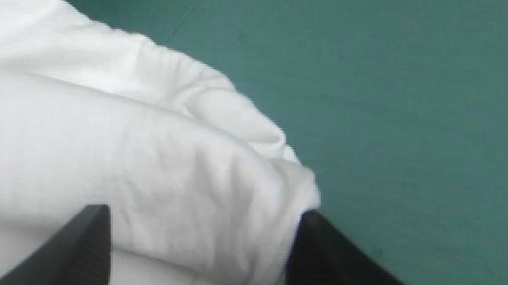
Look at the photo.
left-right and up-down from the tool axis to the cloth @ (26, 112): left by 43 millimeters and up by 30 millimeters
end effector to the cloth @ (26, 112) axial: 10 millimeters
